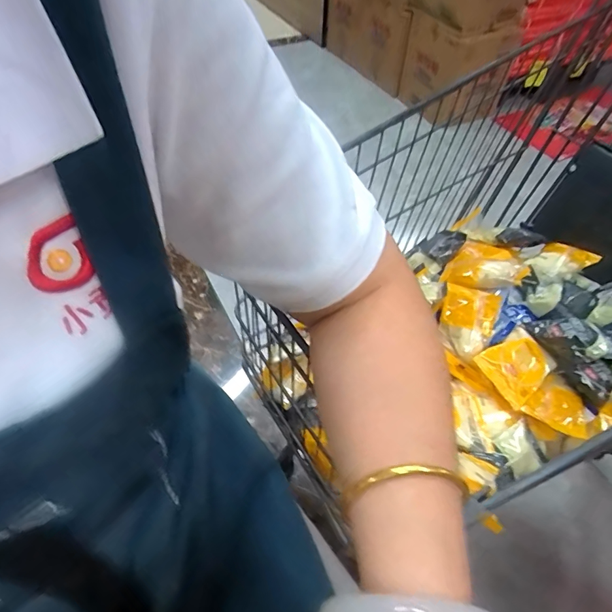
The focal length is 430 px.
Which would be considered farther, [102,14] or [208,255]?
[208,255]

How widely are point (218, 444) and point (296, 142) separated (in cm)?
30.9

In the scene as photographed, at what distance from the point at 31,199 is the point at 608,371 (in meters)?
0.623

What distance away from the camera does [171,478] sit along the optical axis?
0.385 m

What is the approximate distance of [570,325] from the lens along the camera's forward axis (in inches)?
21.65

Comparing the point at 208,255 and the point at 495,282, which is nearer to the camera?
the point at 208,255

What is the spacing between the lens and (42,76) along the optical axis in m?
0.145

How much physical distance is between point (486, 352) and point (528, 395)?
0.069 m

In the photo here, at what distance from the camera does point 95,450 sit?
0.244 meters

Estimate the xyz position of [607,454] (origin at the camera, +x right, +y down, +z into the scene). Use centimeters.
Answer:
(67.2, 33.1, 95.6)

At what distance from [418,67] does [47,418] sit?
67.83 inches

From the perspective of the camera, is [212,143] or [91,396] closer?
[212,143]

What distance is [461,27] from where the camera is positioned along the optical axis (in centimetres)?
128.2

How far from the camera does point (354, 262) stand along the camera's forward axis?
0.231 metres

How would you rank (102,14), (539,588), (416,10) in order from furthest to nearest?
(416,10)
(539,588)
(102,14)

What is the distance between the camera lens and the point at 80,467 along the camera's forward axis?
0.798 ft

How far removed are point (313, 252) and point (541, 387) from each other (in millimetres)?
430

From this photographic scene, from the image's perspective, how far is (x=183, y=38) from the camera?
0.531 feet

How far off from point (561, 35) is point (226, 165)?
5.438 feet

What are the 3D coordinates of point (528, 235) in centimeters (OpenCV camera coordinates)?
(35.6, -11.2, 68.5)

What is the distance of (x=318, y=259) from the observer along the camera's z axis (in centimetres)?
22.7

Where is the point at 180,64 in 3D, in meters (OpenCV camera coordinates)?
(-0.048, -0.093, 0.165)

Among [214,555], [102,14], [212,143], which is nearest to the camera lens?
[102,14]
